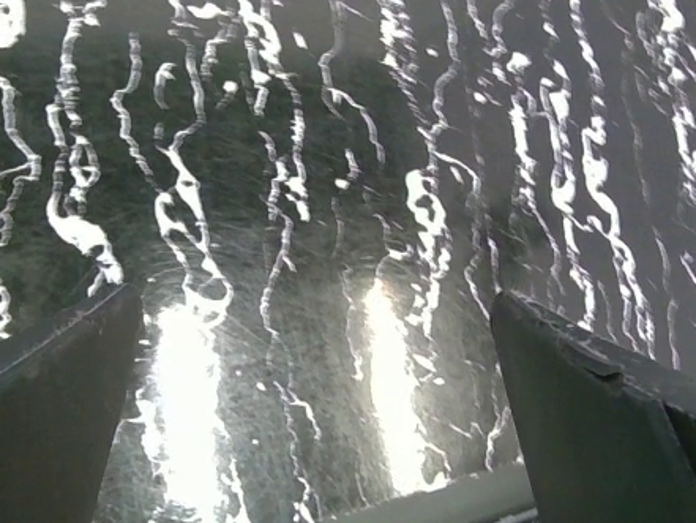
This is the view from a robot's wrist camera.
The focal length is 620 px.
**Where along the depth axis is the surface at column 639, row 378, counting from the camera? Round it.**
Approx. 4 in.

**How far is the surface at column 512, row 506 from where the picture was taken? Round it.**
Approx. 17 in.

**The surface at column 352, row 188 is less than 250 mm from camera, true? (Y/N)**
N.

